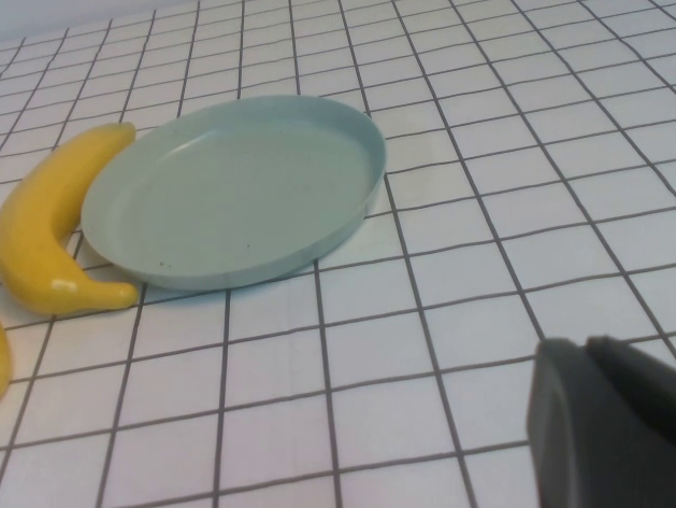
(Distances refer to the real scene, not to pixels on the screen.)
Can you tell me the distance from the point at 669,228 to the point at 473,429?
160mm

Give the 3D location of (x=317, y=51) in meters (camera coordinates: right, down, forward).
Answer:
(-0.018, -0.179, 0.584)

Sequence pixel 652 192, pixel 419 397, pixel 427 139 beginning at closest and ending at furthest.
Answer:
pixel 419 397 → pixel 652 192 → pixel 427 139

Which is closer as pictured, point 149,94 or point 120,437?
point 120,437

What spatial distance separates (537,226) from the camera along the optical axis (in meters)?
0.355

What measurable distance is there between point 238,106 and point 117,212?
0.408ft

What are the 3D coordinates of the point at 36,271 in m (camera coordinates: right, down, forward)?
(-0.159, 0.009, 0.345)

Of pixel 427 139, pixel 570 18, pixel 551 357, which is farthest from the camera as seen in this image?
pixel 570 18

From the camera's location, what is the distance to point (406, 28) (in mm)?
591

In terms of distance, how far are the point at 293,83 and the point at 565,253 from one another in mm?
292

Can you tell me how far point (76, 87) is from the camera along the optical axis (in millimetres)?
607

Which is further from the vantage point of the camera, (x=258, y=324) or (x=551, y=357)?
(x=258, y=324)

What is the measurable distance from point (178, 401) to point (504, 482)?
0.483 feet

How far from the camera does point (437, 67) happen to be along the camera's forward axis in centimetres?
52.3

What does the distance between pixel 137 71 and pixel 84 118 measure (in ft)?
0.290

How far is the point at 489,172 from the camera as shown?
40.1 centimetres

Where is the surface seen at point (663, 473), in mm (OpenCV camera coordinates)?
(37, 25, 74)

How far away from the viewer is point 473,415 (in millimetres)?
269

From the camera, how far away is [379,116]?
0.476 m

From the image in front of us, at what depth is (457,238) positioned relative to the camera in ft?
1.175

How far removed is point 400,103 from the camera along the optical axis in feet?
1.592

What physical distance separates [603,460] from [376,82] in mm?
470
